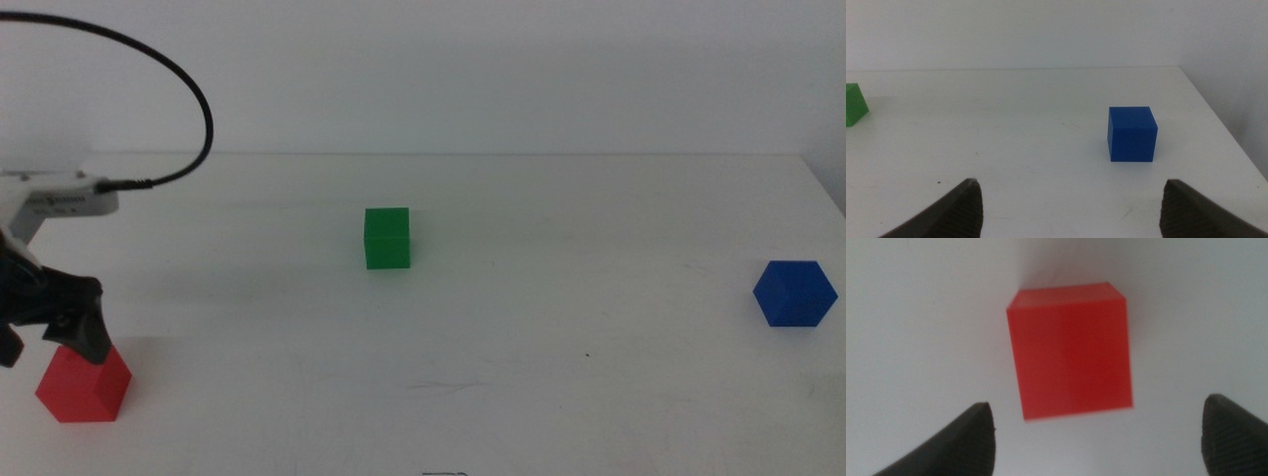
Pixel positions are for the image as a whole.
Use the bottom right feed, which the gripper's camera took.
Input: how far to the red cube at (1069, 352) from gripper tips in each direction
Roughly is fine.
Output: 0 in left; 1 in up; 1 in forward
